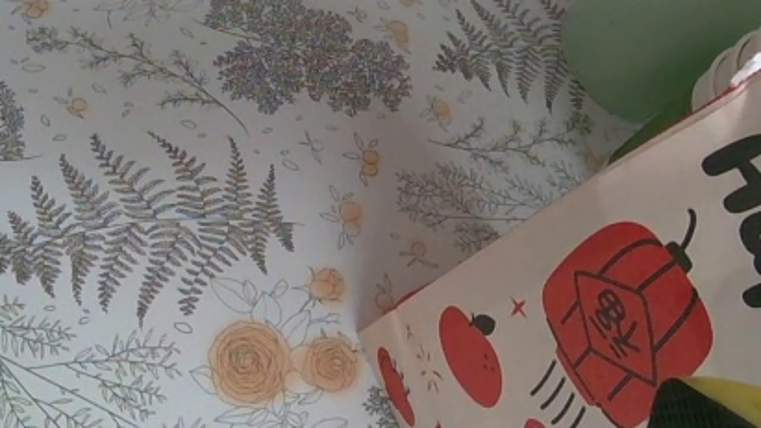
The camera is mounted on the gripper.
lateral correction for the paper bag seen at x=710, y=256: right
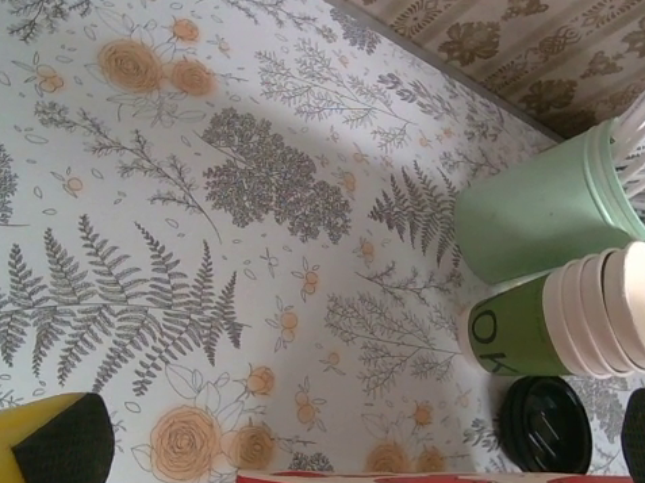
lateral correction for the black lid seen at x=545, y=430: right
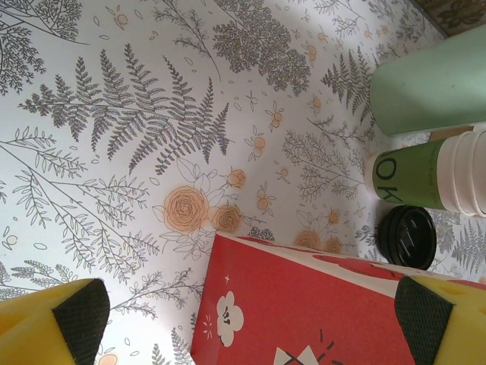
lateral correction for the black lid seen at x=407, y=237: right
